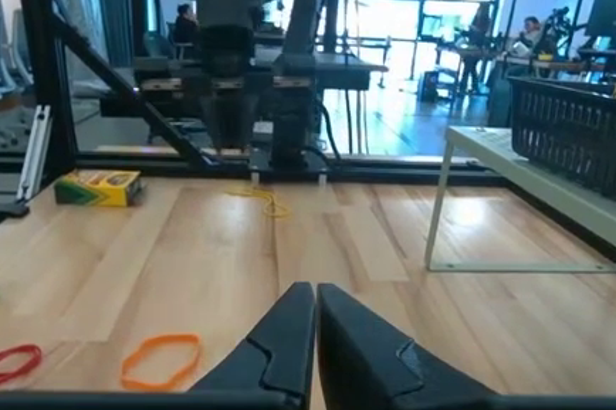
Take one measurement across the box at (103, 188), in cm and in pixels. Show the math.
Physical size ≈ 11.4 cm
Endpoints: (54, 188), (142, 188)
Size in the image = 142 - 54 = 88 px
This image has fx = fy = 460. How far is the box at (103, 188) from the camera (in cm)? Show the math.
Depth = focal length · physical size / size in the image = 460 · 11.4 / 88 = 59.6 cm
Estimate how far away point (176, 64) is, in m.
0.452
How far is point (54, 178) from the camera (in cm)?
71.6
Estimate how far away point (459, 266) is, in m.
0.502
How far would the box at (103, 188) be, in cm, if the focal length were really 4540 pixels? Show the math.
Depth = focal length · physical size / size in the image = 4540 · 11.4 / 88 = 588.1 cm
